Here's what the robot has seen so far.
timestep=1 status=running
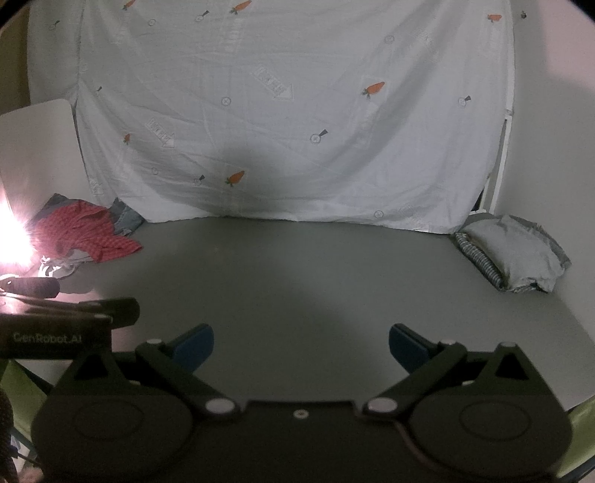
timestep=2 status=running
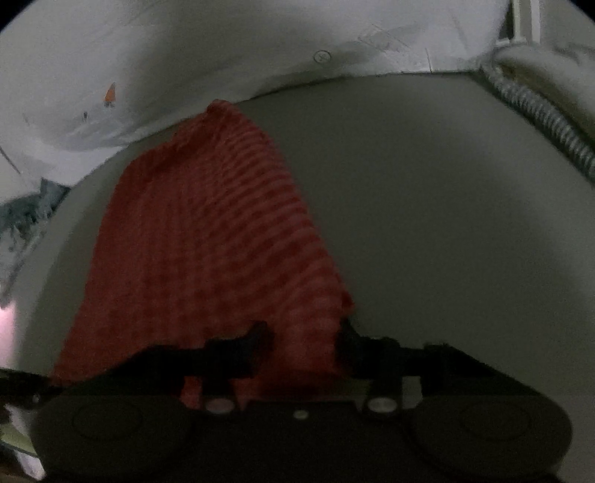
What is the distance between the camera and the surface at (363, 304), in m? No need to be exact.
0.19 m
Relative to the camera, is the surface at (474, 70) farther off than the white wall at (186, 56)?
no
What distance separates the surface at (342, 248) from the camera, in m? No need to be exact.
0.22 m
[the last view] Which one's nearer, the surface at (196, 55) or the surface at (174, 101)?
the surface at (196, 55)
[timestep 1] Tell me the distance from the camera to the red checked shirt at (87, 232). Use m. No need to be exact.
0.71 m
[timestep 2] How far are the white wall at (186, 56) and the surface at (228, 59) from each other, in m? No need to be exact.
0.08 m
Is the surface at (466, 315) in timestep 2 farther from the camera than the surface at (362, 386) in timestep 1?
no
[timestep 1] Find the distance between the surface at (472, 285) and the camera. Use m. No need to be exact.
0.58 m
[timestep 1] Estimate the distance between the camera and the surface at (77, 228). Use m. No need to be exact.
0.68 m
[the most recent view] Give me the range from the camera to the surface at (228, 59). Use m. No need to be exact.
0.39 m
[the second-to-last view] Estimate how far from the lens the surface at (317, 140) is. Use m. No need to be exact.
0.72 m
